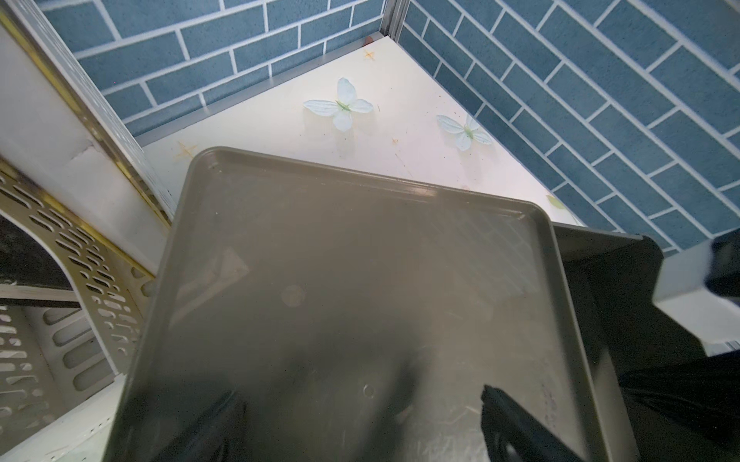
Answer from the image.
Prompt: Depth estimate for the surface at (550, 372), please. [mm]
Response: It's roughly 126 millimeters from the lens.

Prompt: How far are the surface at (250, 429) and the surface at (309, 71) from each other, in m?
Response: Estimated: 0.525 meters.

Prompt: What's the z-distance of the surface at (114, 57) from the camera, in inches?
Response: Depth: 11.1 inches.

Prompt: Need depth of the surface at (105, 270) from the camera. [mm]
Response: Roughly 257 millimeters from the viewpoint.

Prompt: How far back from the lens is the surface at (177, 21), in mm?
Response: I'd say 304 millimeters.

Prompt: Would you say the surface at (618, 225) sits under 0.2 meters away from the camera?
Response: No

